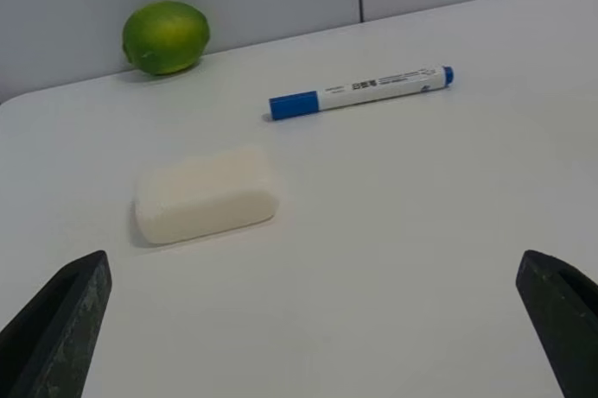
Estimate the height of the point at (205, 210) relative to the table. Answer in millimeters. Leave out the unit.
19
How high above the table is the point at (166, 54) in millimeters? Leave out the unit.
27
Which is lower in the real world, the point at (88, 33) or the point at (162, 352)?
point at (162, 352)
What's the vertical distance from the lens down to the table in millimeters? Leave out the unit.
193
